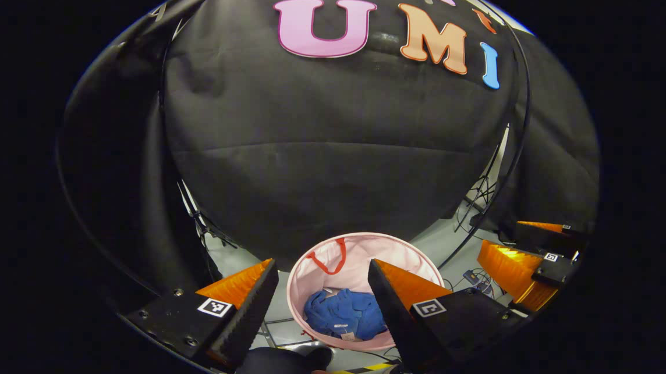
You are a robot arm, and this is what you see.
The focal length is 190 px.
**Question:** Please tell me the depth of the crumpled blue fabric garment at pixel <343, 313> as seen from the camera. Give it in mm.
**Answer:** 374 mm.

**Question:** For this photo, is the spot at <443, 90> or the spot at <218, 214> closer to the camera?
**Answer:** The spot at <443, 90> is closest.

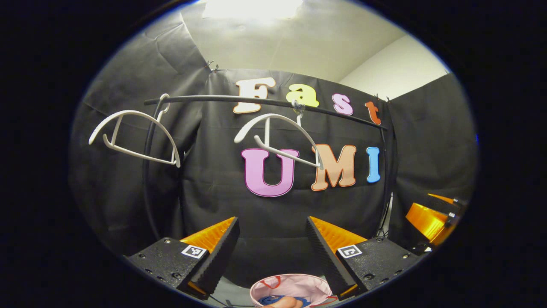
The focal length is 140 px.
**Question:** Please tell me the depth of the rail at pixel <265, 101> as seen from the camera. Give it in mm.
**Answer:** 312 mm.

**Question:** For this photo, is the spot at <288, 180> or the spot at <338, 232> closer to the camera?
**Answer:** The spot at <338, 232> is closest.

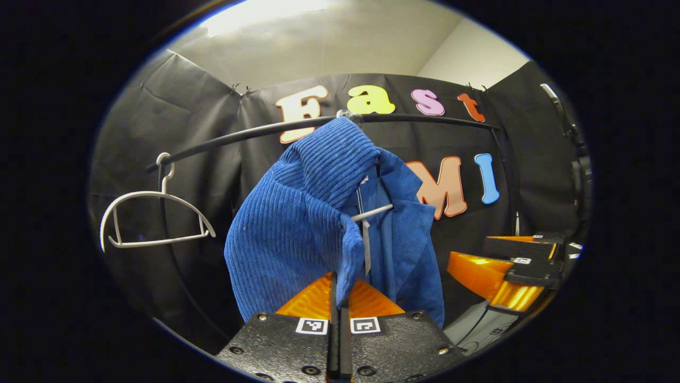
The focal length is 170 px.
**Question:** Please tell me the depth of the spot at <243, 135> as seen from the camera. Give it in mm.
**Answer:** 216 mm.

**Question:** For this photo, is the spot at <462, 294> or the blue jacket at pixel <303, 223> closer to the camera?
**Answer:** The blue jacket at pixel <303, 223> is closest.

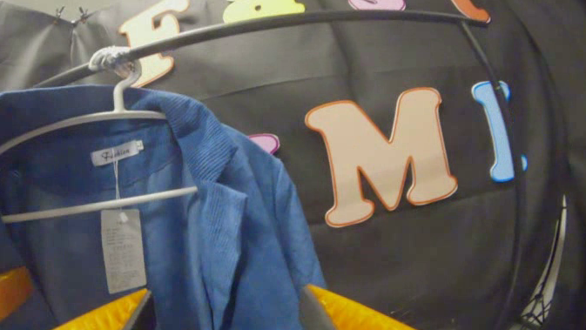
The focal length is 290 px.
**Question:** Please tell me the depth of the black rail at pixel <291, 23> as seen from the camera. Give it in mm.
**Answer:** 266 mm.

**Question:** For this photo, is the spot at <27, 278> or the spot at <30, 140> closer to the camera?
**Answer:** The spot at <27, 278> is closest.

